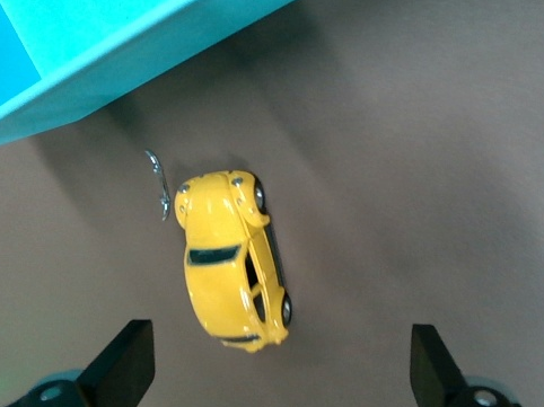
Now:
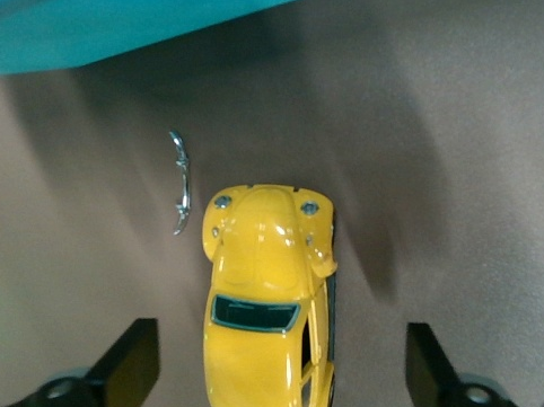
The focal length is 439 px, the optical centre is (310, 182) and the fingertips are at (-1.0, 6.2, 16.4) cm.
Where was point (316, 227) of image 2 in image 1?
[243, 192]
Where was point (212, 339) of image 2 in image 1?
[191, 276]
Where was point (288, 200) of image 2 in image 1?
[224, 179]
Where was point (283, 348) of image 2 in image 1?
[234, 272]
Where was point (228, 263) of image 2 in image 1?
[193, 227]
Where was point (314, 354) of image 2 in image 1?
[260, 277]
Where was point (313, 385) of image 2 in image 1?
[264, 298]
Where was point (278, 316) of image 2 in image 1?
[228, 254]
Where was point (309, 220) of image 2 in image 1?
[237, 189]
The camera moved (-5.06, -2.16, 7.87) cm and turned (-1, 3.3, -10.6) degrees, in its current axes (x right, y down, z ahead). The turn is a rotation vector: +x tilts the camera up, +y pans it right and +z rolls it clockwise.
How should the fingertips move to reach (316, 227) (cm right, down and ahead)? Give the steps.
Match in image 1: (243, 192)
Lens distortion: small
Corrected for the turn = (243, 192) rotated by (1, -3.3, 10.6) degrees = (217, 169)
Shift in x = 217 - 316 = -99 px
Pixels from centre = 217 - 310 = -93 px
Depth = (focal length * move right - pixels from centre * move ahead) / shift = (439 * (-5.06) - (-93) * 7.87) / (-99) = (-2221.34 - (-731.91)) / (-99) = -1489.43 / (-99) = 15.0 cm
Right of the camera = (x - centre x) * depth / focal length = (316 - 310) * 15.0 / 439 = 0.2 cm
Down from the camera = (y - centre y) * depth / focal length = (227 - 182) * 15.0 / 439 = 1.5 cm
Offset = (right, down, depth) - fingertips = (0.2, 1.5, 15.0) - (-1.0, 6.2, 16.4) = (1.2, -4.7, -1.4) cm
If I closed now, would that point be between the fingertips? no
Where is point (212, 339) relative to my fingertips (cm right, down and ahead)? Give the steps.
Match in image 1: (191, 276)
Lens distortion: small
Corrected for the turn = (191, 276) rotated by (1, -3.3, 10.6) degrees = (149, 244)
Shift in y = 244 - 339 = -95 px
Pixels from centre = 244 - 182 = 62 px
Depth = (focal length * move down - pixels from centre * move ahead) / shift = (439 * (-2.16) - 62 * 7.87) / (-95) = (-948.24 - 487.94) / (-95) = -1436.18 / (-95) = 15.1 cm
Right of the camera = (x - centre x) * depth / focal length = (212 - 310) * 15.1 / 439 = -3.4 cm
Down from the camera = (y - centre y) * depth / focal length = (339 - 182) * 15.1 / 439 = 5.4 cm
Offset = (right, down, depth) - fingertips = (-3.4, 5.4, 15.1) - (-1.0, 6.2, 16.4) = (-2.4, -0.8, -1.3) cm
If I closed now, would that point be between the fingertips? maybe
